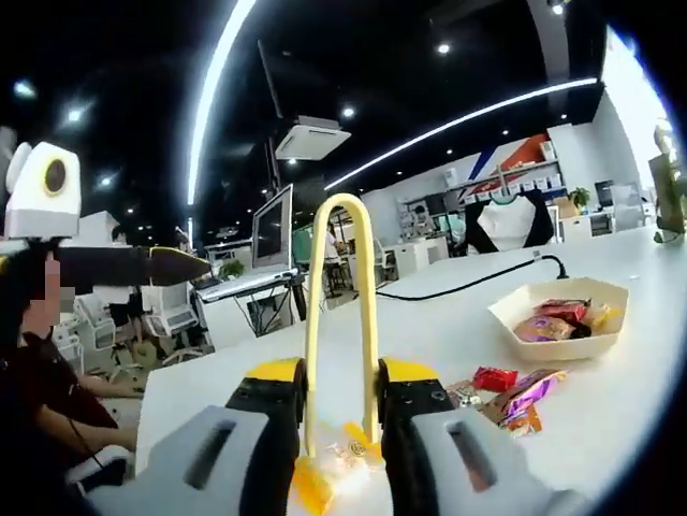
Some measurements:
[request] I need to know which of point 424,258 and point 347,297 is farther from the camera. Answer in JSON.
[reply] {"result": "point 347,297"}
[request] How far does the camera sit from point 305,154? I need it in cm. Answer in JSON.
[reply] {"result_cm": 329}
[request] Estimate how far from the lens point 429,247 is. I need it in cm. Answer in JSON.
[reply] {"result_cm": 356}
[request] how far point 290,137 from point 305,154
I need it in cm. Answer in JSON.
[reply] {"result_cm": 62}
